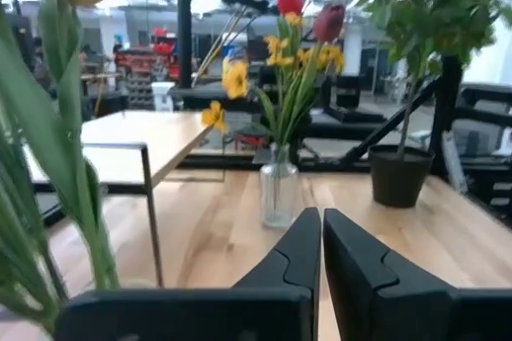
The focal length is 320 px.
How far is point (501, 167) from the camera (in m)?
0.792
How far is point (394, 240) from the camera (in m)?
0.529
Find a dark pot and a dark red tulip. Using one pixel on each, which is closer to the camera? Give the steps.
Dark pot: pixel (398, 176), depth ≈ 64.3 cm
Dark red tulip: pixel (327, 24), depth ≈ 54.6 cm
Depths: 54.6 < 64.3
Answer: dark red tulip
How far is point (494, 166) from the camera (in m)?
0.796
